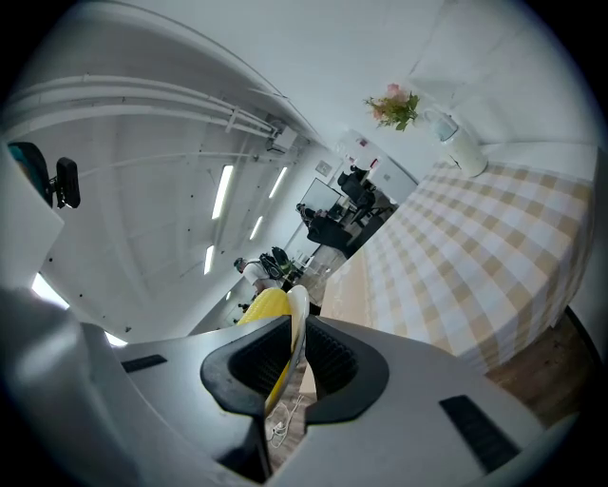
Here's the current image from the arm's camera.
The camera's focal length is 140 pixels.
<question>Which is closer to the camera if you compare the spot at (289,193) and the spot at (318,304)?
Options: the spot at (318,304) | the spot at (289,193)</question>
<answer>the spot at (318,304)</answer>
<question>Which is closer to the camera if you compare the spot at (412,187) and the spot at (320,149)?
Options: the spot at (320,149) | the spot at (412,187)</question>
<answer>the spot at (412,187)</answer>
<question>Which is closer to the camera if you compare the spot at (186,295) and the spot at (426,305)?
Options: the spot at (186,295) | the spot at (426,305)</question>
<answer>the spot at (426,305)</answer>
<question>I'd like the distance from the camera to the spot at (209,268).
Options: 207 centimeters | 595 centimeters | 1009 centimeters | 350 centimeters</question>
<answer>350 centimeters</answer>
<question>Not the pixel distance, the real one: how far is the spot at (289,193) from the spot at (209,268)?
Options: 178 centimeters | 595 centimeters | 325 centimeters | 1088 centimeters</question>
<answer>325 centimeters</answer>
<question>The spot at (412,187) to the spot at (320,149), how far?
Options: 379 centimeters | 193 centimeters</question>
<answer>379 centimeters</answer>
